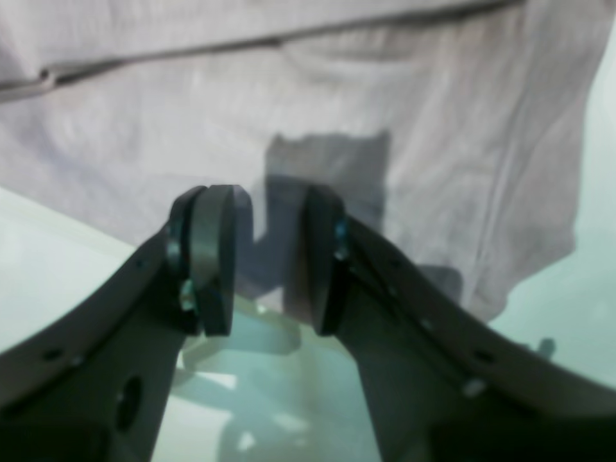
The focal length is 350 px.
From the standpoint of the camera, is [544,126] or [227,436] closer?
[544,126]

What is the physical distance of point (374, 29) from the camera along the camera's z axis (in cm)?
10.2

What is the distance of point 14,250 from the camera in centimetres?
13.2

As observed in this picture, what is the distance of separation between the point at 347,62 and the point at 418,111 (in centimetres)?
2.6

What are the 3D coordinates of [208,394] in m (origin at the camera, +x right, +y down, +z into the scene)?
(-0.044, 0.072, 0.152)

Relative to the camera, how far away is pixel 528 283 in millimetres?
123

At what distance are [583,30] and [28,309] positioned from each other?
21.6cm

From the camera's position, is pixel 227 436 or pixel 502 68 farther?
pixel 227 436

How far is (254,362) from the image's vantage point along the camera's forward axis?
14.4 cm

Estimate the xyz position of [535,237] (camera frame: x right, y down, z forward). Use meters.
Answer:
(0.073, 0.002, 0.117)

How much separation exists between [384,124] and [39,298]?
0.151 meters

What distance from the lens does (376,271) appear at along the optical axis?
0.254 feet

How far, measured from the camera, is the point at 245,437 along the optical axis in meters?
0.158

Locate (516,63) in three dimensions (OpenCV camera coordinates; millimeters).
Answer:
(59, -47, 103)

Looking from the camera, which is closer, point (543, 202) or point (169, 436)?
point (543, 202)

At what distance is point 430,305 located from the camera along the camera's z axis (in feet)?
0.224

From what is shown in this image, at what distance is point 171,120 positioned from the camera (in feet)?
0.385

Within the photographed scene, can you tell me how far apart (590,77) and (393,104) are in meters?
0.053

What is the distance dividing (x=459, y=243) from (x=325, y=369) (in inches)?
2.79

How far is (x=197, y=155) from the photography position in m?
0.119

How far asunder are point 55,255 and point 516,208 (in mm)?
166
